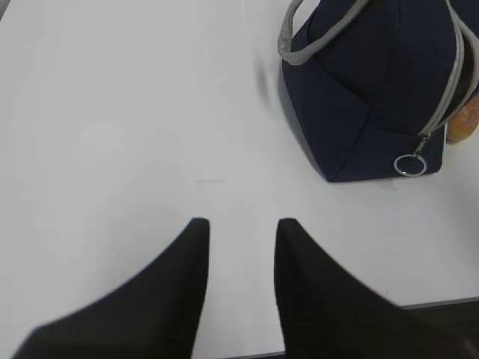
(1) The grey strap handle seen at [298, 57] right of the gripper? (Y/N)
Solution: Y.
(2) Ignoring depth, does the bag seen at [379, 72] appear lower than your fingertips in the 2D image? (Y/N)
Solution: N.
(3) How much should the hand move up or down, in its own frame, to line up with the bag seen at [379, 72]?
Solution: 3.5 cm up.
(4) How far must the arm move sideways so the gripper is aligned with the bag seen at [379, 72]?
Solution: 11.3 cm to the right.
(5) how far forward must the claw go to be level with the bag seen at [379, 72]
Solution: 21.6 cm.
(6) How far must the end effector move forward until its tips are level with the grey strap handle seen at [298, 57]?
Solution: 29.6 cm.
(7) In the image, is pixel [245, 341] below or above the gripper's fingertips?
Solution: Below.
